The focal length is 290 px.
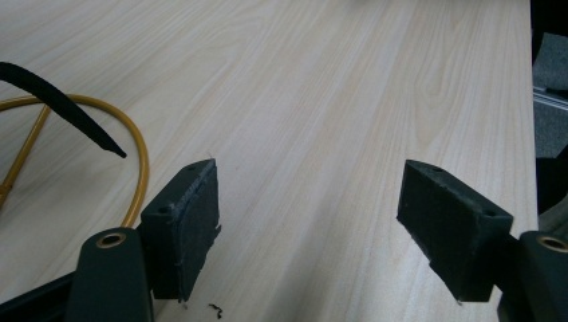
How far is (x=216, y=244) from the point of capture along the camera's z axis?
0.503 feet

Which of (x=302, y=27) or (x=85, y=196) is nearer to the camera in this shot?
(x=85, y=196)

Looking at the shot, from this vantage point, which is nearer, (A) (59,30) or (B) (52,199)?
(B) (52,199)

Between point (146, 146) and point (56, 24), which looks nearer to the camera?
point (146, 146)

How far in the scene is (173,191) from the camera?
3.07 inches

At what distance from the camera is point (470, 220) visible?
72mm

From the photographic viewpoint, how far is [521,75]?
9.25 inches

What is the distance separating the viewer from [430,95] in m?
0.219

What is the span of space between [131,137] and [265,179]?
94 mm

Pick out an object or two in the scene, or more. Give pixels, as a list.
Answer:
- gold ring (139,176)

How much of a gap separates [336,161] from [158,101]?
134mm

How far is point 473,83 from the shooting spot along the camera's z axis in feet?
0.748

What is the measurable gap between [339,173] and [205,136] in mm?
91

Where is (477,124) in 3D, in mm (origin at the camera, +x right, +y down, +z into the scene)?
(137, -26, 205)

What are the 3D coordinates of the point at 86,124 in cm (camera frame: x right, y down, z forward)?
(-9.2, -1.7, 13.5)

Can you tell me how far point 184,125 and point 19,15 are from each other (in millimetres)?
218

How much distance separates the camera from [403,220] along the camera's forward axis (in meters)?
0.109

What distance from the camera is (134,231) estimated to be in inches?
2.70
